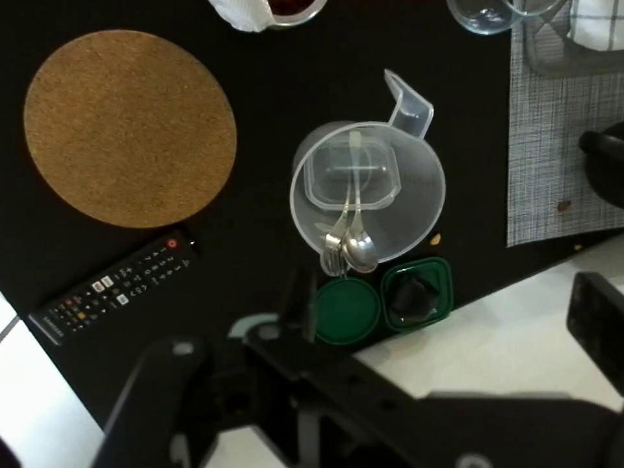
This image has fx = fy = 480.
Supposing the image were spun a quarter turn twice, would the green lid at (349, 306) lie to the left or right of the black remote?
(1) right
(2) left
2
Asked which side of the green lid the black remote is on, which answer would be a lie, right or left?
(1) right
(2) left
1
